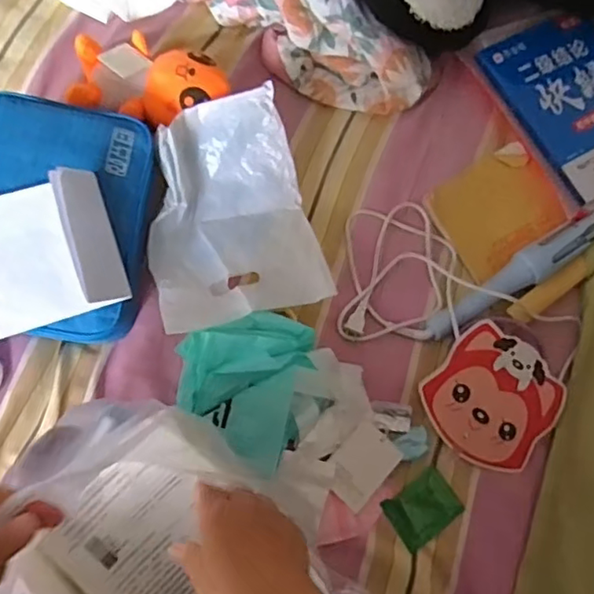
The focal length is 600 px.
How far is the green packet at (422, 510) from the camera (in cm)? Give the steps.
Opposite edges: (395, 530), (451, 487)
Real size ≈ 8.4 cm
Size in the image = √((451 - 395)² + (530 - 487)²) = 71 px
Depth = focal length · real size / size in the image = 600 · 8.4 / 71 = 71.0 cm
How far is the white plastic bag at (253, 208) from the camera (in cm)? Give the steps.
Opposite edges: (189, 108), (253, 312)
Real size ≈ 26.1 cm
Size in the image = √((253 - 189)² + (312 - 108)²) = 214 px
Depth = focal length · real size / size in the image = 600 · 26.1 / 214 = 73.2 cm
